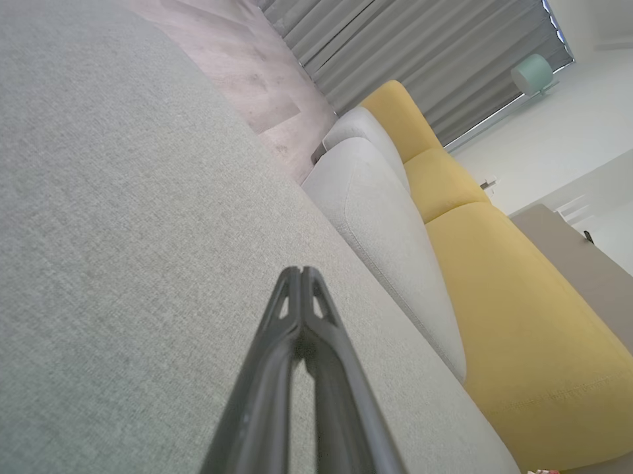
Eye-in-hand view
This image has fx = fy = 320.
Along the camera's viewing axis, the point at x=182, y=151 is 234 mm out.
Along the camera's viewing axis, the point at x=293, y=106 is 2128 mm out.
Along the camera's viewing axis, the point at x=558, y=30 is 2915 mm out.
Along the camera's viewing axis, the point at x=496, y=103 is 3227 mm out.
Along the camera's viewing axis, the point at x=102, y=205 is 154 mm out.
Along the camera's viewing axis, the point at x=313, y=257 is 310 mm out.
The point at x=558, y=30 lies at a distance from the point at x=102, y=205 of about 4002 mm.
